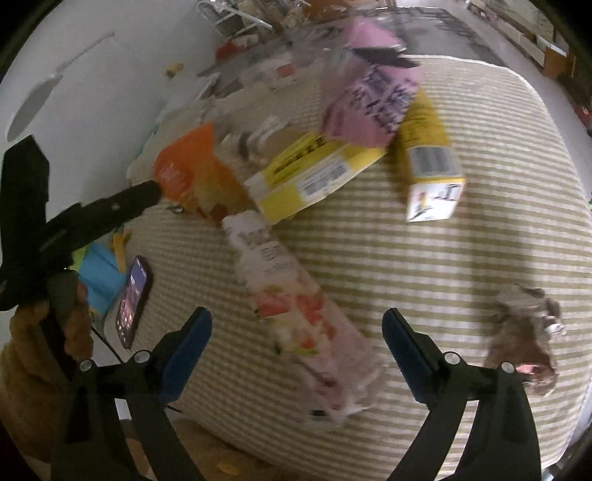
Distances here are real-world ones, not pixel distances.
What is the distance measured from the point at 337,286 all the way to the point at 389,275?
0.141 feet

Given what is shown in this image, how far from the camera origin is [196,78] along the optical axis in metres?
0.416

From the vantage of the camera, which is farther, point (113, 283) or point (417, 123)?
point (113, 283)

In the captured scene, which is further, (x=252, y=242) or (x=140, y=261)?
(x=140, y=261)

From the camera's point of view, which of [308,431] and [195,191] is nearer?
[308,431]

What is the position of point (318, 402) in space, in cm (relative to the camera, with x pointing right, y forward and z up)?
(1.1, 9.9, -8.0)

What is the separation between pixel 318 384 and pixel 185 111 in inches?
21.44

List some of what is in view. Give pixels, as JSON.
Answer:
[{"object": "blue block", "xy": [98, 272]}]

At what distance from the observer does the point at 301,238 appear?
0.208 metres

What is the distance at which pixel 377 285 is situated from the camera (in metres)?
0.167

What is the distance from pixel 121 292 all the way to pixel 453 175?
514 mm

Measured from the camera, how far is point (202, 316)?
0.335 feet

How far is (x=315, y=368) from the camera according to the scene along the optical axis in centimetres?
10.9

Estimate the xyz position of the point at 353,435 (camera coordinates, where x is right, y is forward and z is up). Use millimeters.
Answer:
(47, 135, -151)

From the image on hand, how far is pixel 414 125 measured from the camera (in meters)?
0.125

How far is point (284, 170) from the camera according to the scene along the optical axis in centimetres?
17.8

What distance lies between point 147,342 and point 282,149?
0.327 metres

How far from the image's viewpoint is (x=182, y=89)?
1.357 feet
